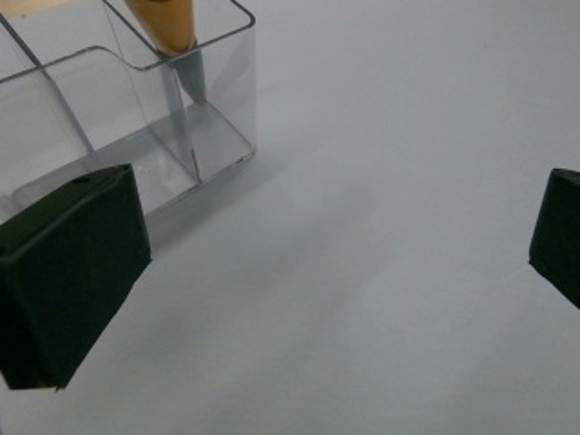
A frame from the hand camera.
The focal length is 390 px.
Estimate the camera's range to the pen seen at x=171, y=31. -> 14 centimeters
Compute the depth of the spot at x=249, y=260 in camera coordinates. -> 21 centimeters
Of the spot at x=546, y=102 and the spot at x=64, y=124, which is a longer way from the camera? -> The spot at x=546, y=102
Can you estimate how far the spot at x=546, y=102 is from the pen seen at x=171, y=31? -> 28 centimeters
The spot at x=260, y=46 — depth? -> 30 centimeters
